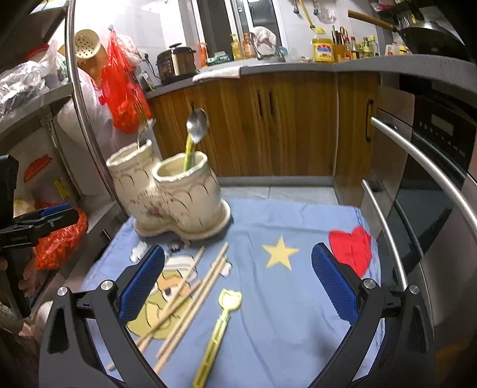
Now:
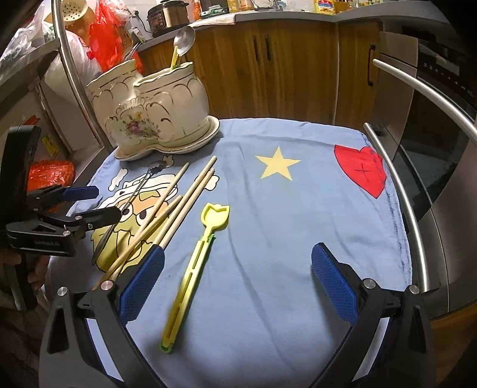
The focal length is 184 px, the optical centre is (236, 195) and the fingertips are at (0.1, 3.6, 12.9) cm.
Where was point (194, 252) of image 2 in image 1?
[215, 327]
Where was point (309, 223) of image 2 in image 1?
[303, 306]
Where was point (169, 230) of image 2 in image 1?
[193, 308]
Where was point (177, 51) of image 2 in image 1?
[191, 138]
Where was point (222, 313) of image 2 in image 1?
[238, 369]
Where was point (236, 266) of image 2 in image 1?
[247, 339]
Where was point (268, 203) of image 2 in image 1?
[272, 291]
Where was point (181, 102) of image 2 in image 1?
[199, 200]
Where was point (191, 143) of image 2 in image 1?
[207, 230]
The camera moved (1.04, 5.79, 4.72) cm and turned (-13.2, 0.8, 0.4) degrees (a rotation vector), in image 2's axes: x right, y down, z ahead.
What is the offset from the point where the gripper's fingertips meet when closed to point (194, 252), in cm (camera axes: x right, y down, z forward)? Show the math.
Same point in image 1: (215, 327)
Lens distortion: too large to triangulate
Depth by eye ≈ 14.1 cm
Right of the camera ≈ -3.3 cm
Down from the camera ≈ 4.6 cm
From the fingertips = (right, down, depth) − fingertips = (-3.3, 4.6, 14.1) − (0.1, 3.6, 12.9) = (-3.4, 1.0, 1.2) cm
Between the fingers? maybe
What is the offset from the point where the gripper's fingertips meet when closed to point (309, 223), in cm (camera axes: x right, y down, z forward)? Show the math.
Same point in image 1: (303, 306)
Lens distortion: too large to triangulate
Depth by eye ≈ 14.5 cm
Right of the camera ≈ 6.2 cm
Down from the camera ≈ 2.3 cm
From the fingertips = (right, down, depth) − fingertips = (6.2, 2.3, 14.5) − (0.1, 3.6, 12.9) = (6.1, -1.3, 1.6) cm
Between the fingers? no
